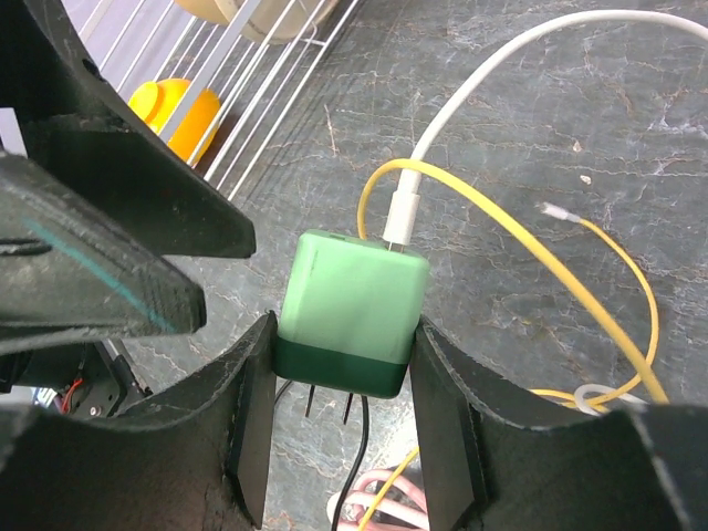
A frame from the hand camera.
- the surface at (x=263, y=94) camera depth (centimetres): 49
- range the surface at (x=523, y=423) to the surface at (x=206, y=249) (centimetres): 13
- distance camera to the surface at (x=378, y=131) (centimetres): 38
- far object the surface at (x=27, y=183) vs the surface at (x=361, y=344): surface at (x=361, y=344)
